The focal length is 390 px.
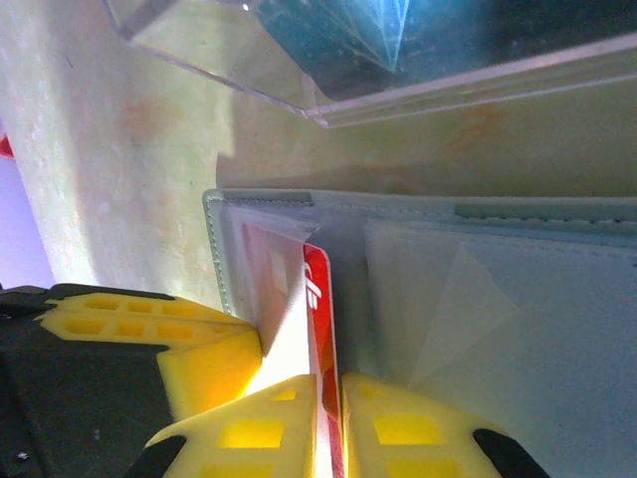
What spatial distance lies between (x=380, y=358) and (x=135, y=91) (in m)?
0.15

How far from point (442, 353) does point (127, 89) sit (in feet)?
0.56

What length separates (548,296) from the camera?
0.07 meters

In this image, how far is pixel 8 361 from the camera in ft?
0.29

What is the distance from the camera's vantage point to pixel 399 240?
0.292 feet

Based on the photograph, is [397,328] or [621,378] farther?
[397,328]

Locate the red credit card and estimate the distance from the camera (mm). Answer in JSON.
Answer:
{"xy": [318, 309], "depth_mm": 87}

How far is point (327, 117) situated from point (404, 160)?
0.079 ft

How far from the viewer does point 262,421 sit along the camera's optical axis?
0.07 metres

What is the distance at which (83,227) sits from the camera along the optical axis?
1.011 ft

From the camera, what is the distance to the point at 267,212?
12.2 centimetres

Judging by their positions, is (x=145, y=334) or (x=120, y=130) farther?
(x=120, y=130)

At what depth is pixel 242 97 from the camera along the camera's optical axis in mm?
117

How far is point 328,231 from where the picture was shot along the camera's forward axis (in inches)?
4.03

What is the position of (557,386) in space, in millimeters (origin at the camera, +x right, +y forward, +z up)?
(45, 72, -28)

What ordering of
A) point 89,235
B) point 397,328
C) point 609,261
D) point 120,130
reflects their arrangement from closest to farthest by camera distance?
point 609,261
point 397,328
point 120,130
point 89,235

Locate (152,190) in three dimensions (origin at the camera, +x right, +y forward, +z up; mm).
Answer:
(-81, 186, 24)
